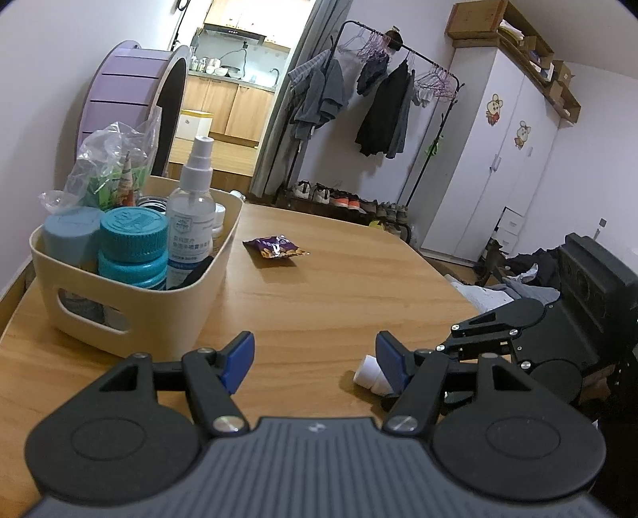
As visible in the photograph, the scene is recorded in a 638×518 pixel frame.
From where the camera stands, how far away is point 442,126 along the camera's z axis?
1983 millimetres

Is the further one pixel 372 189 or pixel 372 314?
pixel 372 189

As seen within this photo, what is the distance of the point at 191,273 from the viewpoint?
0.629 feet

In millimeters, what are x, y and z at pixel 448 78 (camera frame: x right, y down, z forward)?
(1026, -1457, 1778)

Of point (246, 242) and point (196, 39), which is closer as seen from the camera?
point (246, 242)

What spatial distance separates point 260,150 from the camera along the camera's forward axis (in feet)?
6.46

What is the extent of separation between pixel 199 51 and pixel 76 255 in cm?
397.4

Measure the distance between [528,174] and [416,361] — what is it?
113.48 inches

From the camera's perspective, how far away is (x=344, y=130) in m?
2.01

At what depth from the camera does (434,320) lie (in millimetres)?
354

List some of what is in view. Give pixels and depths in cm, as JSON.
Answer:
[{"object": "pill bottle", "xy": [371, 373], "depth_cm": 20.9}]

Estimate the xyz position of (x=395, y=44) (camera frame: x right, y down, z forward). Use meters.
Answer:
(0.573, -1.600, 1.631)

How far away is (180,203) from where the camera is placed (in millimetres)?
183

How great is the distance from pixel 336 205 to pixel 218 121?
2055mm

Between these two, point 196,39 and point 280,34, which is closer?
point 196,39

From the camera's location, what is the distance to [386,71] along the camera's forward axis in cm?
164.0

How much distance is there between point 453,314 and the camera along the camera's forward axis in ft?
1.27

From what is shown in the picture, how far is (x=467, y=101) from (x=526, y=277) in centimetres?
145.2
